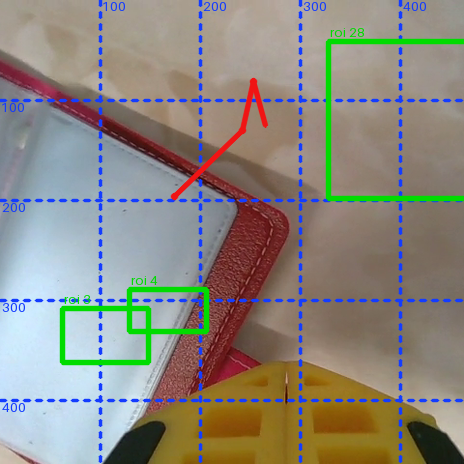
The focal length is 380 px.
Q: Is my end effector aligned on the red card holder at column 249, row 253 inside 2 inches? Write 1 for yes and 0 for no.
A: 1
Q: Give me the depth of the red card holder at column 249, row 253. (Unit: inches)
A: 4.3 inches.
